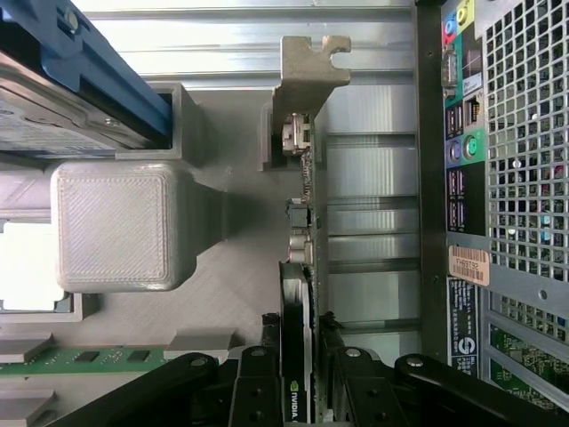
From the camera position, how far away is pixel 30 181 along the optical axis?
207mm

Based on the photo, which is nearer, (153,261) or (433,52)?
(153,261)

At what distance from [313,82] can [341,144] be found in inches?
5.08

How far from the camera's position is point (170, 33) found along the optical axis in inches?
8.54

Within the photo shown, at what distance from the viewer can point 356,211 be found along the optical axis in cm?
22.4

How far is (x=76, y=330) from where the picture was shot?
21.2 cm

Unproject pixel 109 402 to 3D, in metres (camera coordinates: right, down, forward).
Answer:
(-0.039, 0.042, 0.078)

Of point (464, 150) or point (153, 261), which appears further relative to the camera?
point (464, 150)

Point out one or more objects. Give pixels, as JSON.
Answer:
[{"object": "gpu", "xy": [303, 204]}]

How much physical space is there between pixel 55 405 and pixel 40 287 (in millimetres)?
78

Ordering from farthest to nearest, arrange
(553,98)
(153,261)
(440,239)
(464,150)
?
(440,239) > (464,150) > (553,98) > (153,261)

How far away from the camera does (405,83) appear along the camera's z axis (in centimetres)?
22.1

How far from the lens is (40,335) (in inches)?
8.22

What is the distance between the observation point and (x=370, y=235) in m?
0.224

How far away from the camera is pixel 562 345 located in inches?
5.43

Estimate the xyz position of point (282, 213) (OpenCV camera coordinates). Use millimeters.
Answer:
(-1, -3, 216)

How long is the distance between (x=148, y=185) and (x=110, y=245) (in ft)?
0.049

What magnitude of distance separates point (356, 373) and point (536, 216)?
10.3 cm
